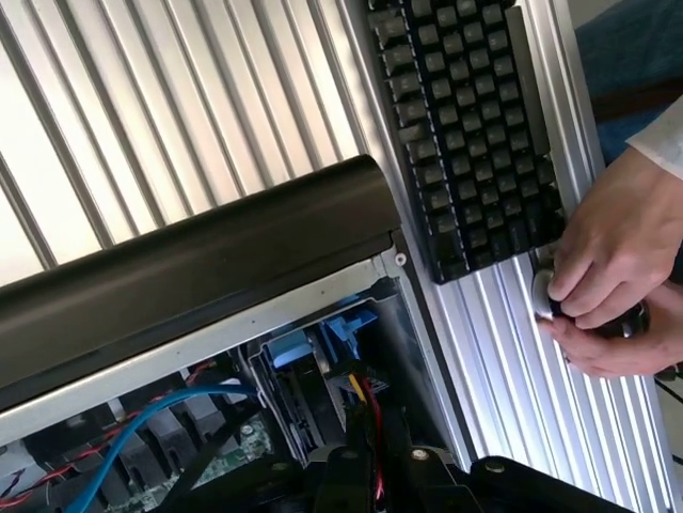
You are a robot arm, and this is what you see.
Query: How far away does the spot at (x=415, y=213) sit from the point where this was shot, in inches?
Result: Maybe 13.4in.
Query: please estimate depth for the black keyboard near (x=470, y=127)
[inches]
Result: Around 12.5in.
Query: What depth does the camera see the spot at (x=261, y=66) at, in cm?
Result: Close to 31.0cm.
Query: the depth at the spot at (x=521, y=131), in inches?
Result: The camera is 13.0in from the spot at (x=521, y=131).
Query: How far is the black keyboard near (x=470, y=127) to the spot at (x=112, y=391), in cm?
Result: approx 28.8cm
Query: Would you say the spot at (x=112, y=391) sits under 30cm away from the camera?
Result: yes
